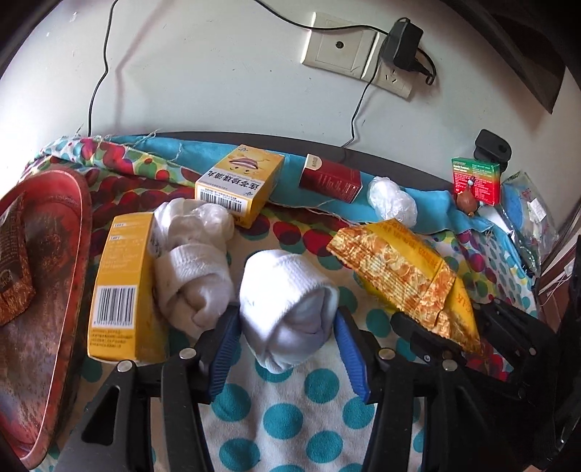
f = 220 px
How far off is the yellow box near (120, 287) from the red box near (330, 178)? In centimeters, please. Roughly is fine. 20 cm
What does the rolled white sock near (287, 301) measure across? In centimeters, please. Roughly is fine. 5 cm
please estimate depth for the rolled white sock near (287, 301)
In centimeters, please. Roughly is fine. 9 cm
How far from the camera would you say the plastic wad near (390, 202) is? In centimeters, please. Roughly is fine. 20 cm
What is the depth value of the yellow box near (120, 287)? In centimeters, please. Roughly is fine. 9 cm
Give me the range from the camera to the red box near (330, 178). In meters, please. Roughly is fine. 0.21 m
